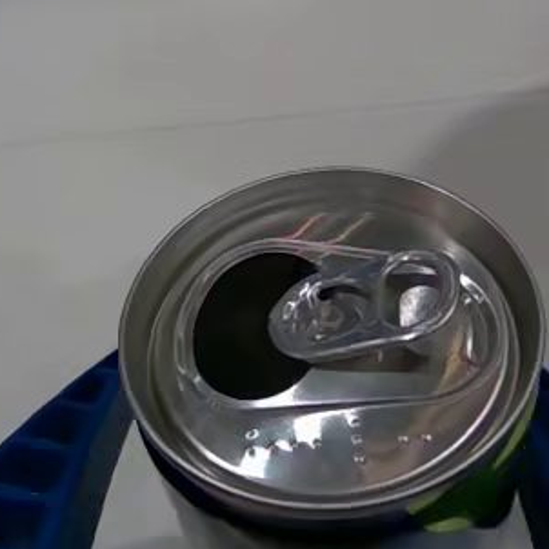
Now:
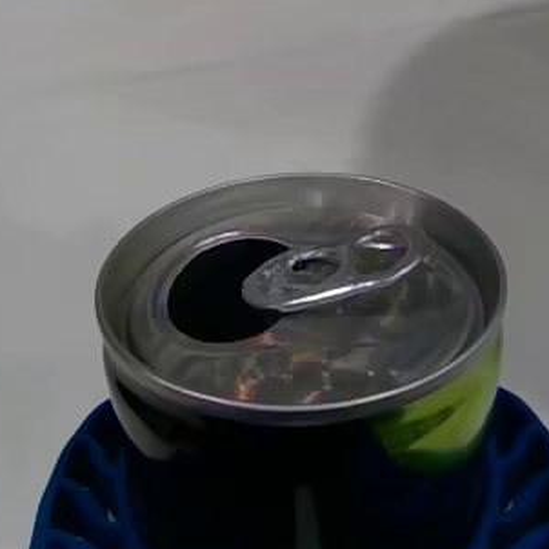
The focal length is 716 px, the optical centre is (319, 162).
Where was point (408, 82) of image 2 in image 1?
[449, 152]
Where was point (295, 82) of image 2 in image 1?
[321, 144]
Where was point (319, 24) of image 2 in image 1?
[354, 86]
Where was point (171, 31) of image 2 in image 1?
[194, 84]
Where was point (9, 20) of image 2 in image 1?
[29, 64]
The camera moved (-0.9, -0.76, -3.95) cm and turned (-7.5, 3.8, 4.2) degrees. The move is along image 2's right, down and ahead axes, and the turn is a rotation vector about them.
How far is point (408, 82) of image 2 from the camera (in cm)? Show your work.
Same point in image 1: (449, 152)
Lens distortion: small
With the camera's turn undone = (449, 152) rotated by (7.5, -3.8, -4.2) degrees = (397, 50)
Parallax in y = 50 - 82 = -32 px
Pixels from centre = 50 - 162 = -112 px
Depth = (focal length * move down - pixels from centre * move ahead) / parallax = (716 * (-0.76) - (-112) * (-3.95)) / (-32) = (-544.16 - 442.4) / (-32) = -986.56 / (-32) = 30.8 cm
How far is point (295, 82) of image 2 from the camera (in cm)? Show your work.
Same point in image 1: (321, 144)
Lens distortion: small
With the camera's turn undone = (321, 144) rotated by (7.5, -3.8, -4.2) degrees = (268, 51)
Parallax in y = 51 - 82 = -31 px
Pixels from centre = 51 - 162 = -111 px
Depth = (focal length * move down - pixels from centre * move ahead) / parallax = (716 * (-0.76) - (-111) * (-3.95)) / (-31) = (-544.16 - 438.45) / (-31) = -982.61 / (-31) = 31.7 cm
